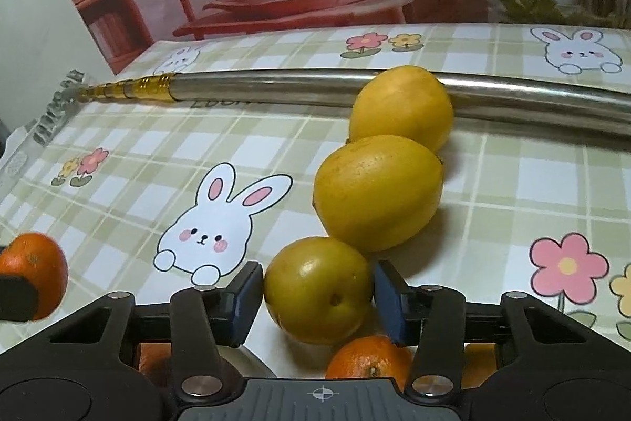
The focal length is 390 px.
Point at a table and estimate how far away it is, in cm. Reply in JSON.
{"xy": [572, 190], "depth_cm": 18.2}
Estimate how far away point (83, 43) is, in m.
0.985
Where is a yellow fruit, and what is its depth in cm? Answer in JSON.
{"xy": [317, 297], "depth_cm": 12.4}
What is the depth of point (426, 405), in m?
0.054
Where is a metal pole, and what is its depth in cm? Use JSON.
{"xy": [546, 97], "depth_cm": 20.3}
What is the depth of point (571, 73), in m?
0.249
